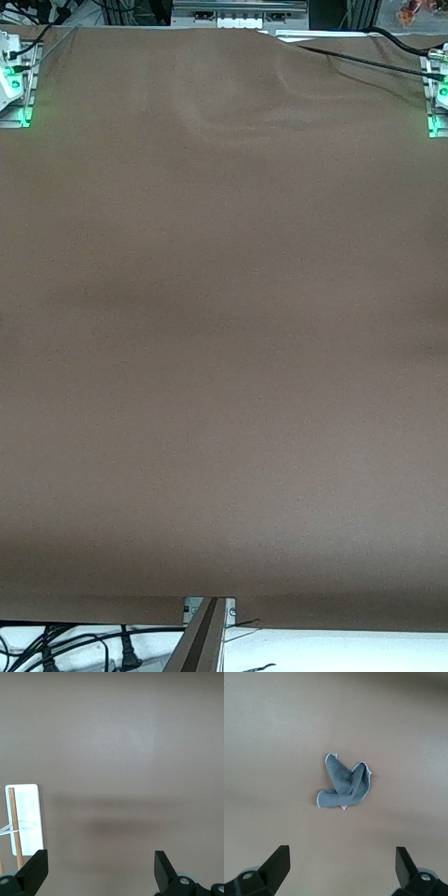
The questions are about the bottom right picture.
TCP advance needed to reach the towel at (344, 786): 357 mm
Up/down to aim the gripper at the towel at (344, 786) (camera frame): up
